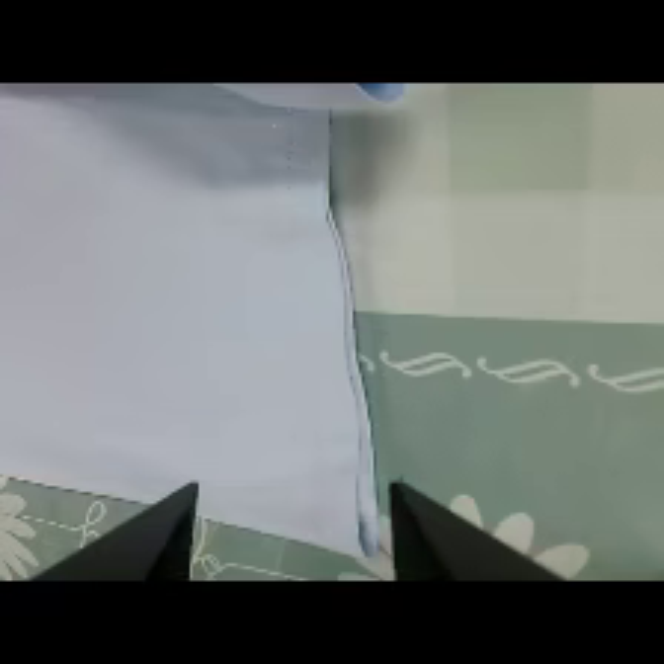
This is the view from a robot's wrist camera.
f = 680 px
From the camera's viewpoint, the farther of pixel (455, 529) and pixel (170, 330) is pixel (170, 330).
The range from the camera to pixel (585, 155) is 0.20 m.
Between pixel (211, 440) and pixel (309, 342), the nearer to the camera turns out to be pixel (309, 342).
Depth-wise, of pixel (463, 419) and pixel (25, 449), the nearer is pixel (463, 419).
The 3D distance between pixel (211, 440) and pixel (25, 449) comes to 0.13 m.
